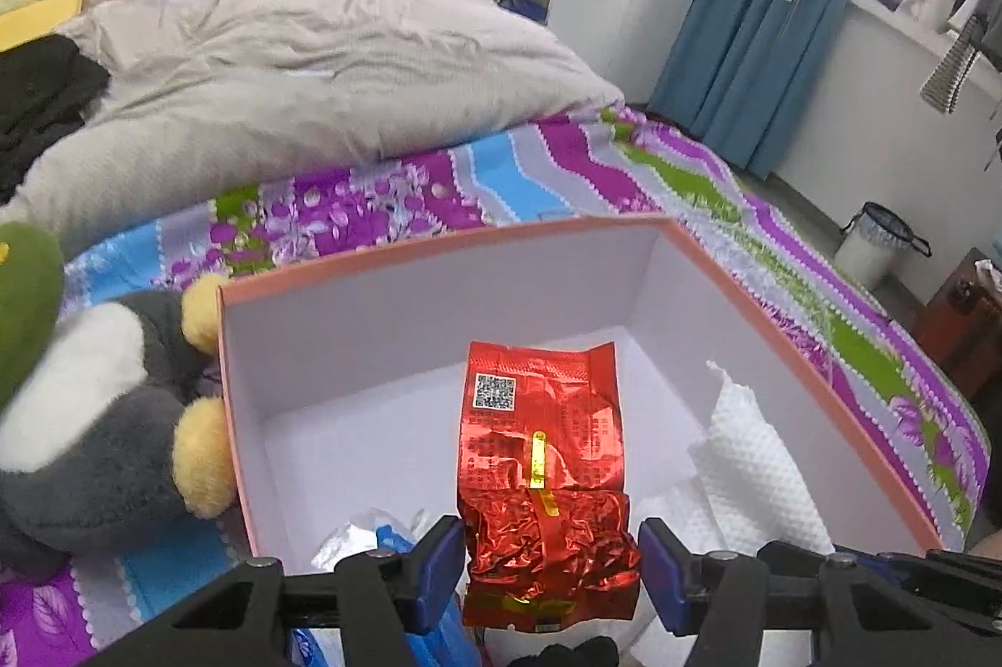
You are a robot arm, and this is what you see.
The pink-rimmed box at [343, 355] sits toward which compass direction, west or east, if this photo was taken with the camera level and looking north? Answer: west
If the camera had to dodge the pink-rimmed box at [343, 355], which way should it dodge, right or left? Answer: right
